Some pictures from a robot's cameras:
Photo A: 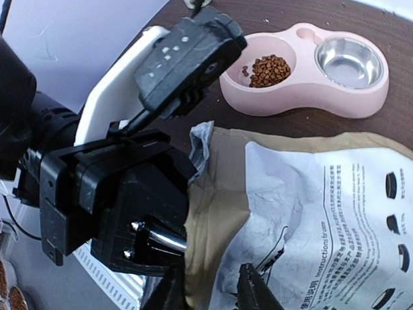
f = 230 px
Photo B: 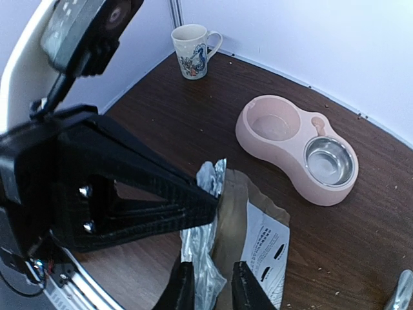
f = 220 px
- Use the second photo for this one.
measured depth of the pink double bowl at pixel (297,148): 41.8 cm.
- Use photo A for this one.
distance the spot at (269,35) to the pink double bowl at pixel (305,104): 14.1 cm.
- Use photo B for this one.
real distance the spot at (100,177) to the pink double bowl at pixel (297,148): 39.6 cm.
